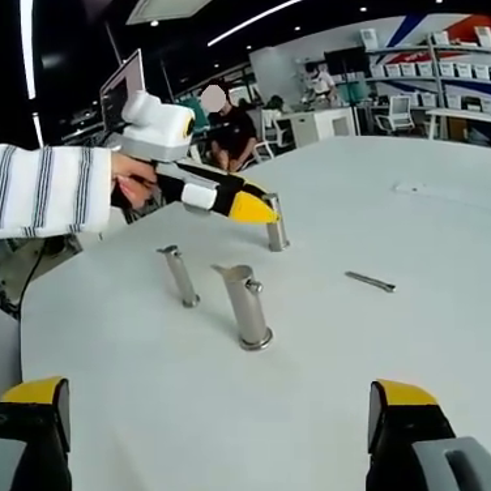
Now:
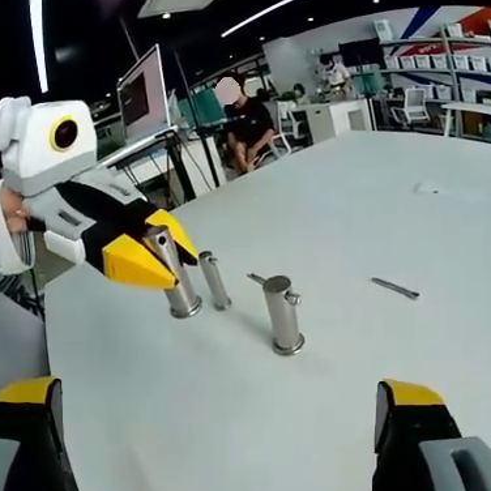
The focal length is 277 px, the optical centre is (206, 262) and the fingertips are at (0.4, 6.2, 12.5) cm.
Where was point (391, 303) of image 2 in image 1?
[365, 296]
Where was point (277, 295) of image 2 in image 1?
[238, 285]
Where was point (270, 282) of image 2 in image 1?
[232, 272]
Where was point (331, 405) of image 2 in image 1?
[300, 402]
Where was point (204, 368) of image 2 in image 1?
[169, 363]
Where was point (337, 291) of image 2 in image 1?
[309, 286]
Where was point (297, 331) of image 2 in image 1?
[263, 324]
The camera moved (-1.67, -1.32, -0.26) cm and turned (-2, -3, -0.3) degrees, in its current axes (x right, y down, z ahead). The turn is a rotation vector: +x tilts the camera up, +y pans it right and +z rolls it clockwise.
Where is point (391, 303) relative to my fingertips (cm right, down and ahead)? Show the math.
Match in image 1: (365, 296)
Lens distortion: too large to triangulate
Depth by eye ≈ 20.3 cm
Right of the camera ≈ 16.3 cm
Down from the camera ≈ 3.5 cm
Offset = (right, down, depth) - fingertips = (16.3, 3.5, 20.3) - (0.4, 6.2, 12.5) = (15.9, -2.7, 7.8) cm
Between the fingers? no
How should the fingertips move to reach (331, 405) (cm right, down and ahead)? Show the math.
Match in image 1: (300, 402)
Lens distortion: too large to triangulate
Depth by eye ≈ 15.3 cm
Right of the camera ≈ 8.3 cm
Down from the camera ≈ 9.5 cm
Offset = (right, down, depth) - fingertips = (8.3, 9.5, 15.3) - (0.4, 6.2, 12.5) = (7.9, 3.3, 2.8) cm
Between the fingers? no
